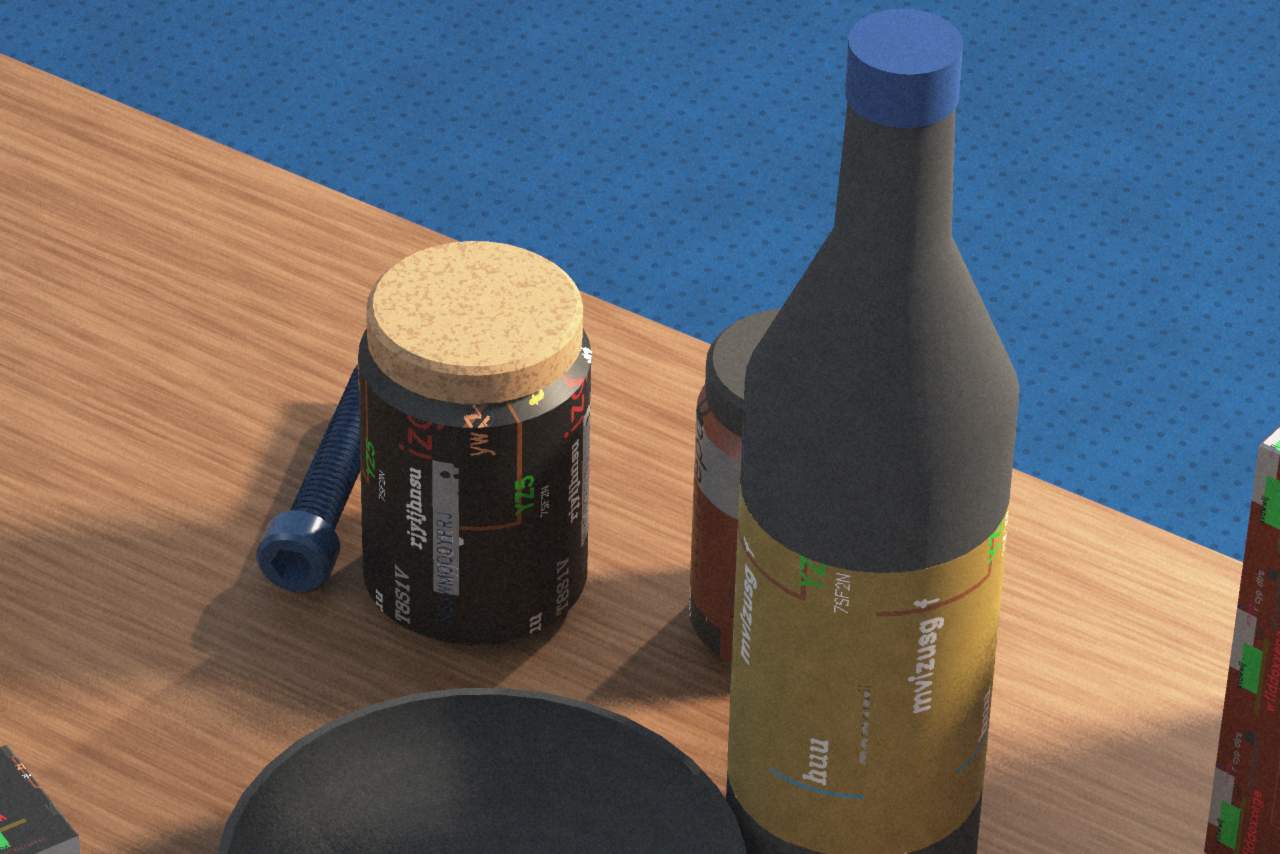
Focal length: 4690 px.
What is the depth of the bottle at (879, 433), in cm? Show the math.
Actual size ~ 7.4 cm
Endpoints: (743, 427), (1014, 440)
Size in pixels = sqrt((1014 - 743)**2 + (440 - 427)**2) = 271 px
Distance from the camera = focal length * actual size / size in pixels = 4690 * 7.4 / 271 = 128.1 cm
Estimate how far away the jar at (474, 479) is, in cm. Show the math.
Actual size ~ 12.7 cm
Endpoints: (474, 241), (474, 644)
Size in pixels = 644 - 241 = 403 px
Distance from the camera = focal length * actual size / size in pixels = 4690 * 12.7 / 403 = 147.8 cm
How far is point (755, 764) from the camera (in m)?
1.36
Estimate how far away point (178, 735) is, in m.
1.45
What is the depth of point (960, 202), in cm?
321.5
